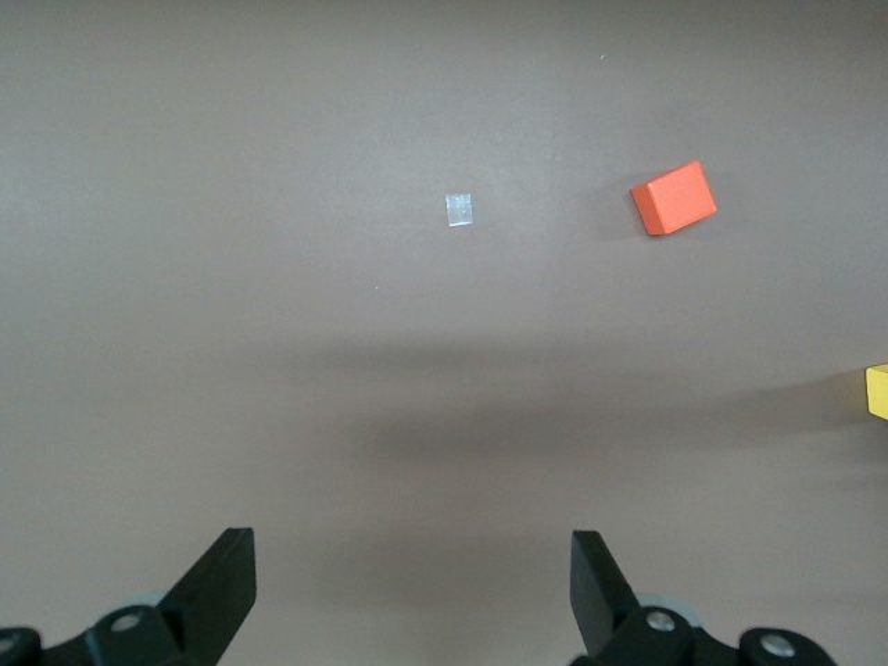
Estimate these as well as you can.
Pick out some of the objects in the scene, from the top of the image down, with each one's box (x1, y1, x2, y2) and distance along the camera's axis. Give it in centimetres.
1. orange block: [631, 161, 717, 234]; 47.6 cm
2. clear plastic square: [445, 193, 473, 226]; 52.9 cm

